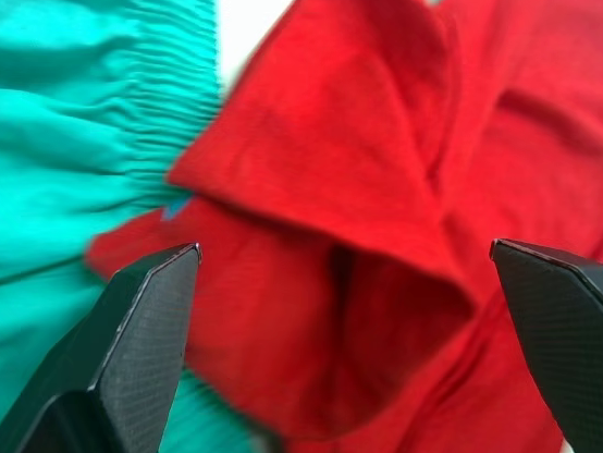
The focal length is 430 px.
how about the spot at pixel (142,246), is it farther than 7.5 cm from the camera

Yes

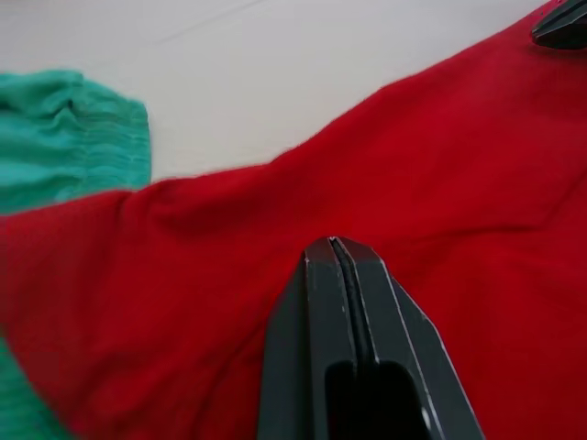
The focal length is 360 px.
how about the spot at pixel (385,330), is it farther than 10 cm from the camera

No

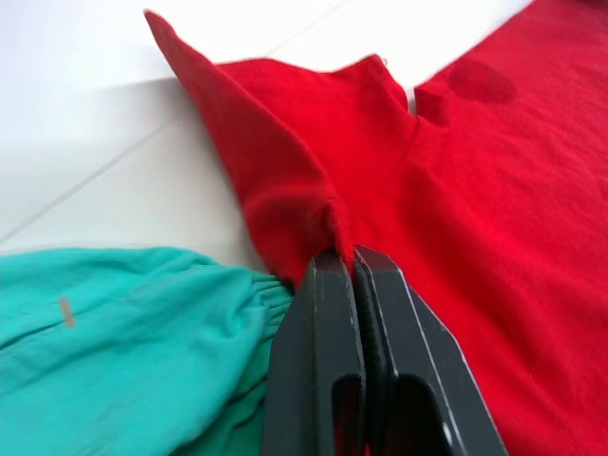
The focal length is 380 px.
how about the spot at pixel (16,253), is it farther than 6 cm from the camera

Yes

